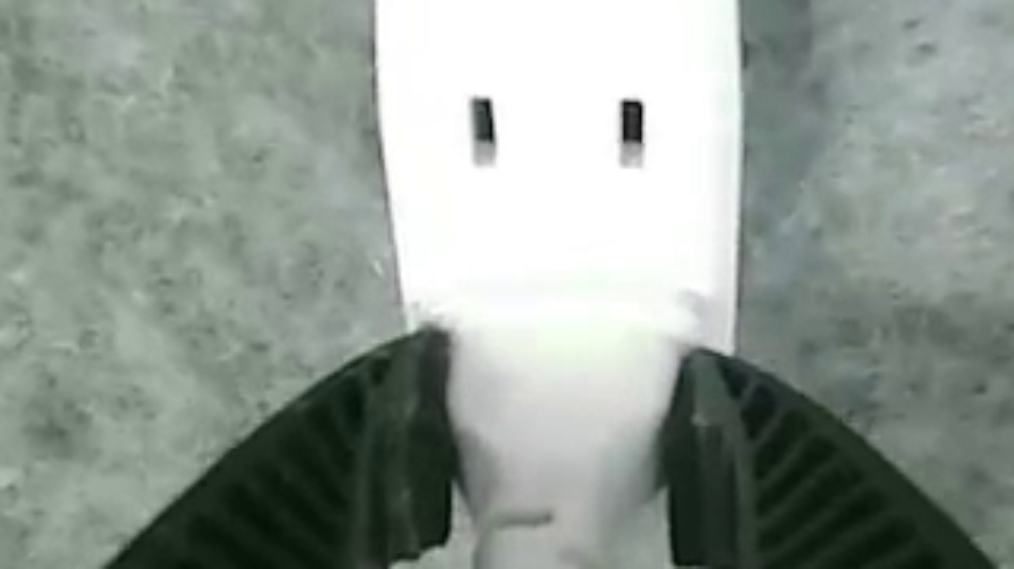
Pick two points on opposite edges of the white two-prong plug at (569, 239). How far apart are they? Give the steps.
Physical span ≈ 3.0 cm
Opposite edges: (396, 247), (739, 233)
Span in pixels = √((739 - 396)² + (247 - 233)²) = 343 px
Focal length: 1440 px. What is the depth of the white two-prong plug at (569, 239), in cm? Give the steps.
Distance from the camera = focal length × physical span / span in pixels = 1440 × 3.0 / 343 = 12.6 cm
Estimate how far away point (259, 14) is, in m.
0.138
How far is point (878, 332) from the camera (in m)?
0.150
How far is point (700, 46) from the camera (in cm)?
12.0
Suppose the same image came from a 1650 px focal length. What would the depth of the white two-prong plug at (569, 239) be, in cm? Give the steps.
Distance from the camera = focal length × physical span / span in pixels = 1650 × 3.0 / 343 = 14.4 cm
